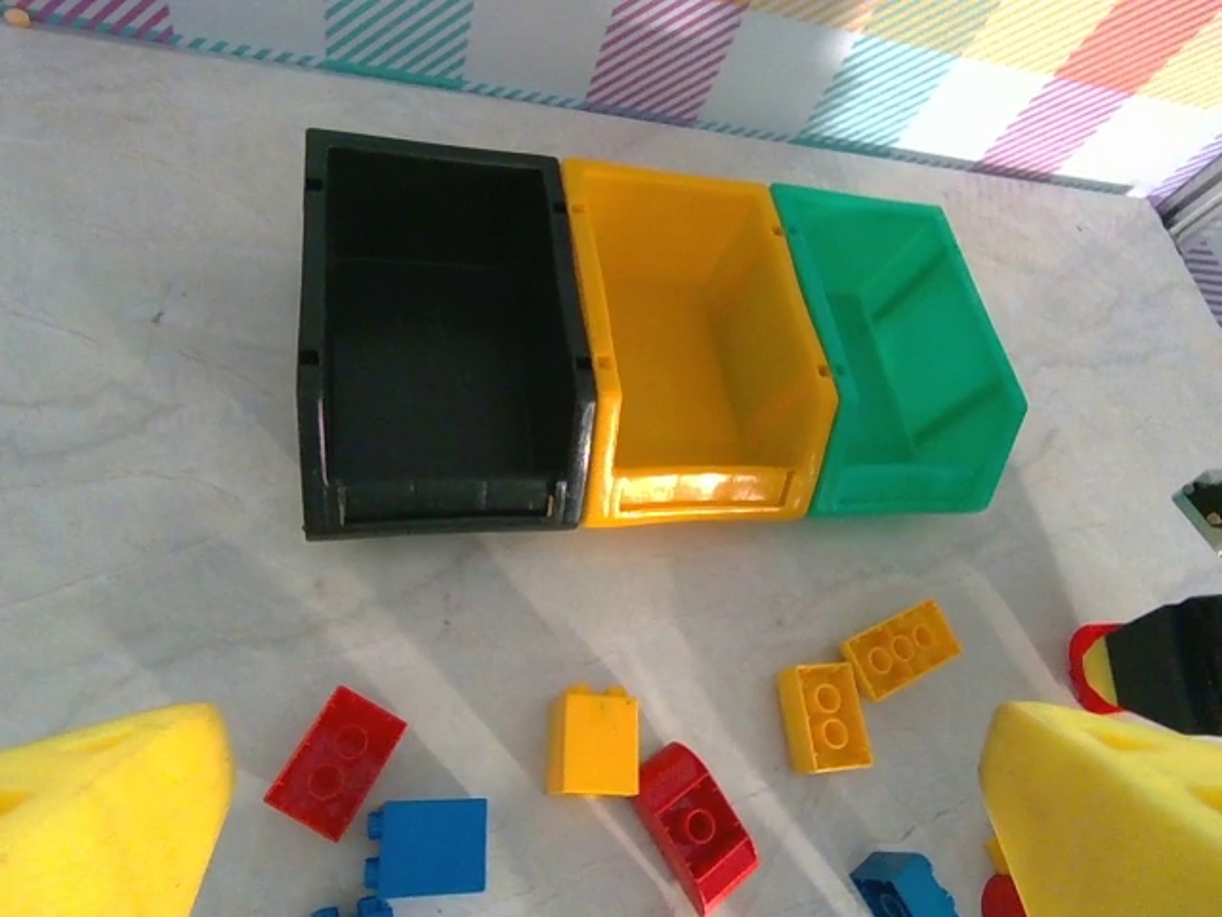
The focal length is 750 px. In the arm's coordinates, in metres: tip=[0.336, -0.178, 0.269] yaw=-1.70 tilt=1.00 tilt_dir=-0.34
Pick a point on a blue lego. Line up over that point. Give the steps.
Blue lego: at (434, 839)
Where the gripper would land: (418, 833)
Gap right in the picture: about 0.005 m
Gap up in the picture: about -0.001 m
Picture right, in the arm's axes = (cos(yaw), sin(yaw)) = (cos(-1.70), sin(-1.70)) = (-0.129, -0.992)
Picture up, in the arm's axes = (-sin(yaw), cos(yaw)) = (0.992, -0.129)
Move = gap right * picture right + gap up * picture up = 0.005 * (-0.129, -0.992) + (-0.001) * (0.992, -0.129) = (-0.002, -0.005) m
Goal = tip + move = (0.336, -0.178) + (-0.002, -0.005) = (0.334, -0.183) m
Distance to move = sqrt((-0.002)^2 + (-0.005)^2) = 0.005 m
Lined up before moving (within 0.02 m)? 0.005 < 0.02, so yes
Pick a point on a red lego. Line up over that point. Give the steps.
Red lego: at (337, 763)
Where the gripper would land: (418, 833)
Gap right in the picture: about -0.032 m
Gap up in the picture: about 0.025 m
Picture right, in the arm's axes = (cos(yaw), sin(yaw)) = (cos(-1.70), sin(-1.70)) = (-0.129, -0.992)
Picture up, in the arm's axes = (-sin(yaw), cos(yaw)) = (0.992, -0.129)
Move = gap right * picture right + gap up * picture up = -0.032 * (-0.129, -0.992) + 0.025 * (0.992, -0.129) = (0.029, 0.029) m
Goal = tip + move = (0.336, -0.178) + (0.029, 0.029) = (0.365, -0.149) m
Distance to move = sqrt(0.029^2 + 0.029^2) = 0.041 m
Lined up before moving (within 0.02 m)? 0.041 >= 0.02, so no
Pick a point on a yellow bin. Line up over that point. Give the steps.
Yellow bin: at (711, 363)
Where the gripper would land: (418, 833)
Gap right in the picture: about 0.145 m
Gap up in the picture: about 0.254 m
Picture right, in the arm's axes = (cos(yaw), sin(yaw)) = (cos(-1.70), sin(-1.70)) = (-0.129, -0.992)
Picture up, in the arm's axes = (-sin(yaw), cos(yaw)) = (0.992, -0.129)
Move = gap right * picture right + gap up * picture up = 0.145 * (-0.129, -0.992) + 0.254 * (0.992, -0.129) = (0.233, -0.177) m
Goal = tip + move = (0.336, -0.178) + (0.233, -0.177) = (0.569, -0.355) m
Distance to move = sqrt(0.233^2 + (-0.177)^2) = 0.293 m
Lined up before moving (within 0.02 m)? 0.293 >= 0.02, so no
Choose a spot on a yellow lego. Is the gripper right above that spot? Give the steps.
Yellow lego: at (913, 640)
Where the gripper would land: (418, 833)
Gap right in the picture: about 0.240 m
Gap up in the picture: about 0.091 m
Picture right, in the arm's axes = (cos(yaw), sin(yaw)) = (cos(-1.70), sin(-1.70)) = (-0.129, -0.992)
Picture up, in the arm's axes = (-sin(yaw), cos(yaw)) = (0.992, -0.129)
Move = gap right * picture right + gap up * picture up = 0.240 * (-0.129, -0.992) + 0.091 * (0.992, -0.129) = (0.059, -0.250) m
Goal = tip + move = (0.336, -0.178) + (0.059, -0.250) = (0.395, -0.428) m
Distance to move = sqrt(0.059^2 + (-0.250)^2) = 0.257 m
Lined up (within 0.02 m)? 0.257 >= 0.02, so no
